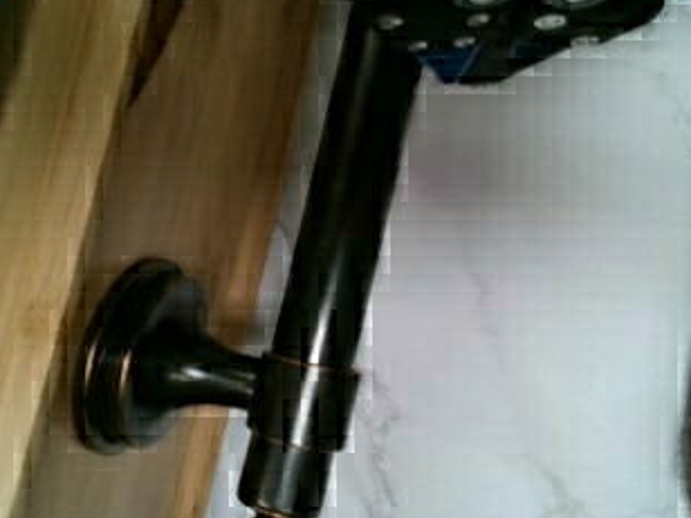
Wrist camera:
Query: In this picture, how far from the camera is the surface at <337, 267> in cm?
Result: 16.6 centimeters
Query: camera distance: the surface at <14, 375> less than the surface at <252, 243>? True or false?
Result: True
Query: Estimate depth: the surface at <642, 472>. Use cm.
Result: 23.5 centimeters
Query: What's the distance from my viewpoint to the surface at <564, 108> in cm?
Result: 25.0 centimeters
